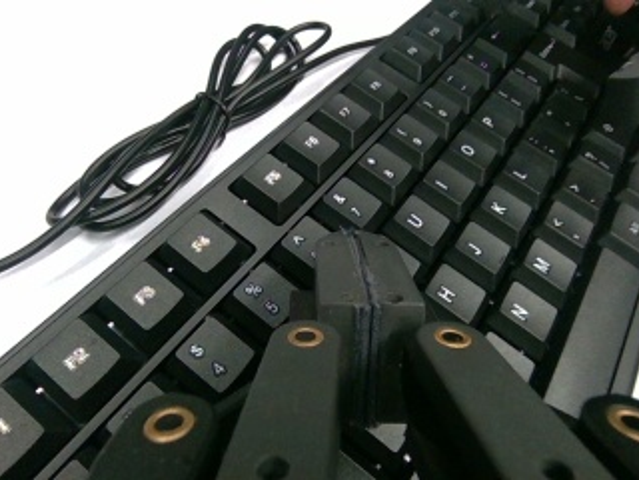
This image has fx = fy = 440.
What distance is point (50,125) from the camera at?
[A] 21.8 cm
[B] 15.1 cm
[B] 15.1 cm
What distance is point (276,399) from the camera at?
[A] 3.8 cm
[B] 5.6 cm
[B] 5.6 cm
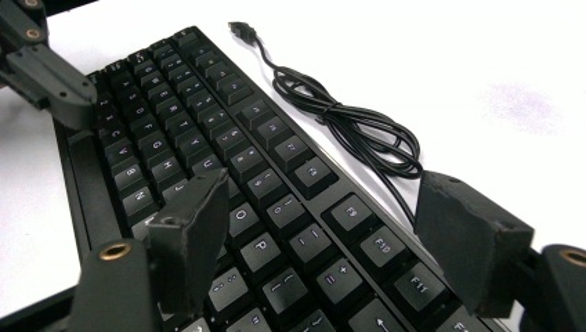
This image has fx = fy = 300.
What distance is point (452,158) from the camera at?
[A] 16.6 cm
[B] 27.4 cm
[A] 16.6 cm
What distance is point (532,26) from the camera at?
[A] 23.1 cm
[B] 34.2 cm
[A] 23.1 cm
